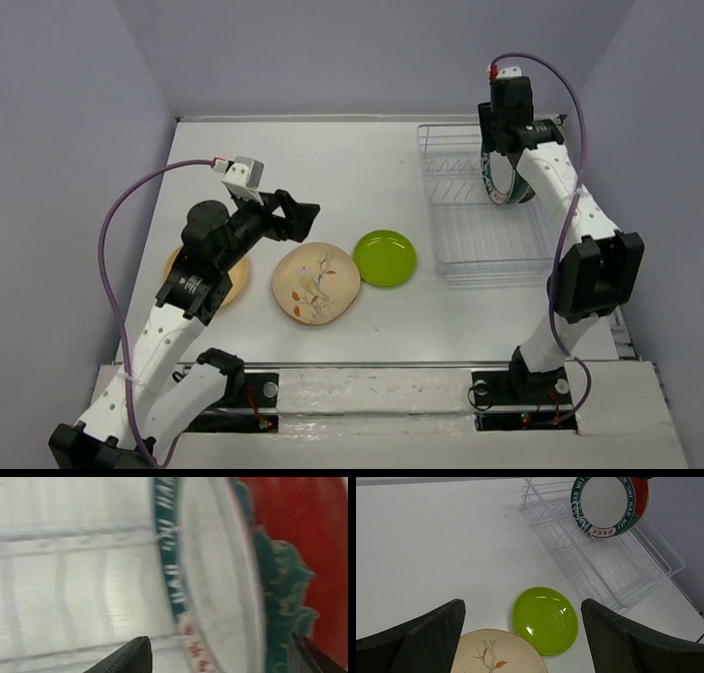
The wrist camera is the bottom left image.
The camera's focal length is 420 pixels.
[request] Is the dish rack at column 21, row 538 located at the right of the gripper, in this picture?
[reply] no
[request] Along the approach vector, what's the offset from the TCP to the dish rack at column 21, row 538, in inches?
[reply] about 6.8 in
